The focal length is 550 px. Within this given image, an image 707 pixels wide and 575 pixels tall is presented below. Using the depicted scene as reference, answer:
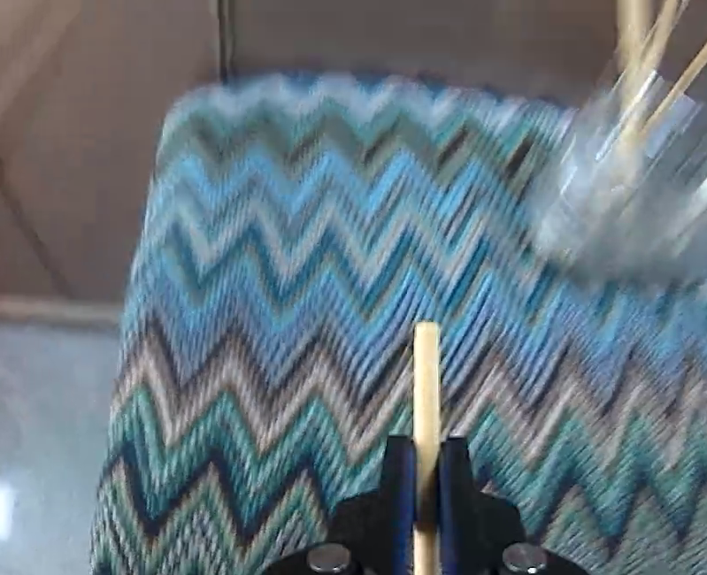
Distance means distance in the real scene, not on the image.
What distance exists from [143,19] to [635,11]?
1.042 feet

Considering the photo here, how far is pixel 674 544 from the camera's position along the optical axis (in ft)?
0.717

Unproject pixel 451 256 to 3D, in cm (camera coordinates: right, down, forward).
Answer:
(5.5, -1.7, 30.0)

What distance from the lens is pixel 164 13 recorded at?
1.096 ft

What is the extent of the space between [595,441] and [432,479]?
0.575 feet

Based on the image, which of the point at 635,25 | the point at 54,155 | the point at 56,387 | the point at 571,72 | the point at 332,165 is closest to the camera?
the point at 635,25

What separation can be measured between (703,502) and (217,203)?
12.49 inches

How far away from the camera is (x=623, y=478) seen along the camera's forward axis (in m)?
0.238

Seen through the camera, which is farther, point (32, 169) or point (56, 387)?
point (56, 387)

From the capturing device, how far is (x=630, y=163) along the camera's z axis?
23.3cm

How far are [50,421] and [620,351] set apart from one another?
756 millimetres

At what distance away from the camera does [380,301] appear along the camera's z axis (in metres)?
0.282

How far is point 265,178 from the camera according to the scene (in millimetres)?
319

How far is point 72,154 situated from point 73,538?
50.6 centimetres

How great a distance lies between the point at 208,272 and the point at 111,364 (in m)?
0.571

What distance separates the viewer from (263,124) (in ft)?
1.134

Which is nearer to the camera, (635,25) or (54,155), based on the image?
(635,25)

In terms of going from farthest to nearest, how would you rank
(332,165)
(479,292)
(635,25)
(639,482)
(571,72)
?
(571,72) → (332,165) → (479,292) → (639,482) → (635,25)

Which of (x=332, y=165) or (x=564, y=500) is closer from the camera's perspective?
(x=564, y=500)

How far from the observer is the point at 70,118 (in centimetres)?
41.6

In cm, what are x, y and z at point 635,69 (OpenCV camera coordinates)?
(13.4, -10.9, 22.5)

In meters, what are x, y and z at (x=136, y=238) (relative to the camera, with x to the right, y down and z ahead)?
(-0.238, -0.054, 0.561)

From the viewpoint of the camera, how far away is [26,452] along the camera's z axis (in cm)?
67.5
